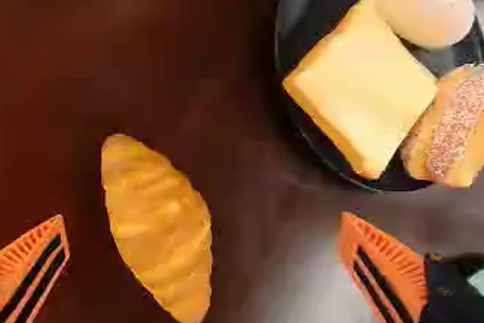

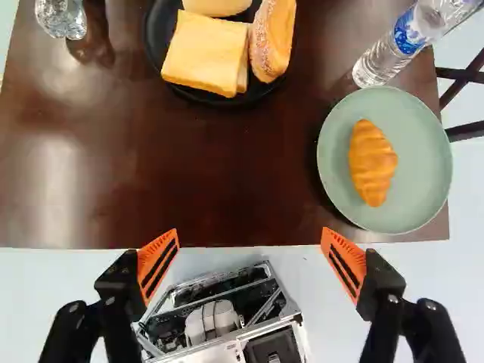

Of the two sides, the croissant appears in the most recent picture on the right.
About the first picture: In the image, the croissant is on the left.
